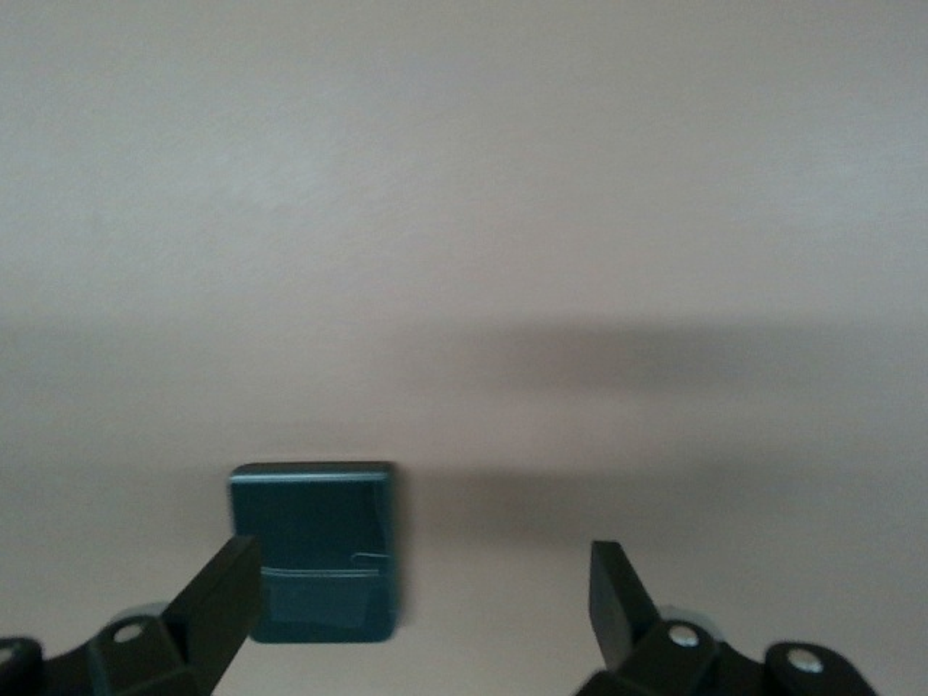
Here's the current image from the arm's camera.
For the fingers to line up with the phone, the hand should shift 5.8 centimeters left.
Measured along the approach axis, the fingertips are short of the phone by 8.5 centimeters.
